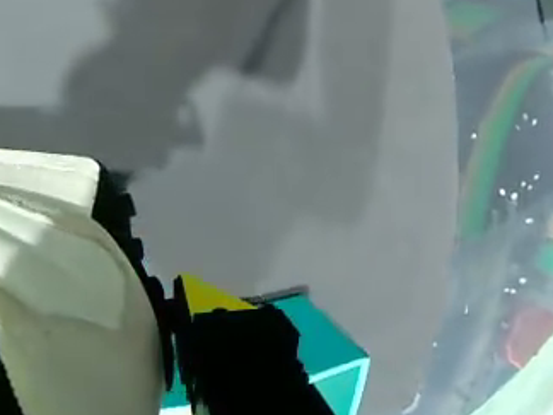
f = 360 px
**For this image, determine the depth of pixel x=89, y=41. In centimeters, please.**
about 28.0 cm

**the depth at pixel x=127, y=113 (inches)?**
about 12.2 in

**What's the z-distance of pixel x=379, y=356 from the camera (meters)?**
about 0.525 m

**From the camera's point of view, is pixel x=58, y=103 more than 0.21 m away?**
yes

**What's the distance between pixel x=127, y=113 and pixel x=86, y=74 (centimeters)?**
about 5.6 cm

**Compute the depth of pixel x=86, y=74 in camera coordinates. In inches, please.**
about 11.3 in

